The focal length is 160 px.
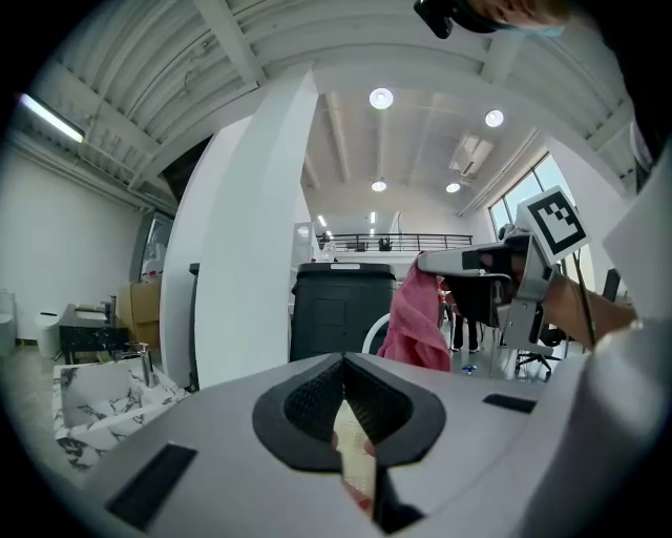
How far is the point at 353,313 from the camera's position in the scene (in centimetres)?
71.1

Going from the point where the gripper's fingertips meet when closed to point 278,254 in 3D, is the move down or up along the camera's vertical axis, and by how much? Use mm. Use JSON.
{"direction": "up", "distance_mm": 116}

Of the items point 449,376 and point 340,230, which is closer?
point 449,376

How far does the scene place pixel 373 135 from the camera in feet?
12.67

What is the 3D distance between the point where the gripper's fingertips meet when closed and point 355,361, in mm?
19

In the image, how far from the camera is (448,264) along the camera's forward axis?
0.15 m

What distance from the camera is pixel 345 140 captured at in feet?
13.70

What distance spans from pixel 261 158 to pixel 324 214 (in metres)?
6.09

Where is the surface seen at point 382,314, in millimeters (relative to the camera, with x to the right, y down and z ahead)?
(203, 194, 711)

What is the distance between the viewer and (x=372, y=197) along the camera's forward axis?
569.1cm

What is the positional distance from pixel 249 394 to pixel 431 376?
87mm

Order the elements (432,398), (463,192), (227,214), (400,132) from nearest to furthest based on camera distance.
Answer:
(432,398) < (227,214) < (400,132) < (463,192)

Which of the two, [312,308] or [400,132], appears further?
[400,132]

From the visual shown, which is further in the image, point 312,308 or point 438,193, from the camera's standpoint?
point 438,193

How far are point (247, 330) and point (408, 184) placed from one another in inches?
271.77

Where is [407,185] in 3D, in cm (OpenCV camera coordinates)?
(270.5, -345.6, 549.9)

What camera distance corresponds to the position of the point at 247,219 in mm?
404

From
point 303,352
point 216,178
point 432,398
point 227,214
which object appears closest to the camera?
point 432,398

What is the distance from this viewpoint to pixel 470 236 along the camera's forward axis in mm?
5148

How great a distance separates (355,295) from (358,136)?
17.885 feet

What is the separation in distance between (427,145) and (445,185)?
192.3 cm

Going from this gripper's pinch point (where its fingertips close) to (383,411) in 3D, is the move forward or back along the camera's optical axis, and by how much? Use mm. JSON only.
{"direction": "back", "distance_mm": 46}

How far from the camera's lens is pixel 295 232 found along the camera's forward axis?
213.5cm

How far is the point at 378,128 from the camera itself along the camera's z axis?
140.89 inches

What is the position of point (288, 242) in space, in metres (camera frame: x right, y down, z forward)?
(-0.194, -0.118, 0.584)

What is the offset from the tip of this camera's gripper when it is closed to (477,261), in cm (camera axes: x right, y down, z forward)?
(12.9, -6.5, 1.8)

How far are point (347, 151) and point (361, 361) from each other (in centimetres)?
611.4
